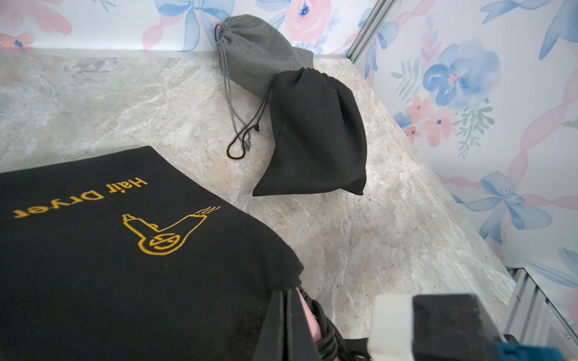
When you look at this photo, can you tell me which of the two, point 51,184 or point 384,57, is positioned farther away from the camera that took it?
Point 384,57.

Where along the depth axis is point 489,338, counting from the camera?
8.8 centimetres or so.

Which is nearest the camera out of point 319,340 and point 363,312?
It looks like point 319,340 is nearer.

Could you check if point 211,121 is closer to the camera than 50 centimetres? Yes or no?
yes

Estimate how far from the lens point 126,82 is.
32.4 centimetres from the camera.

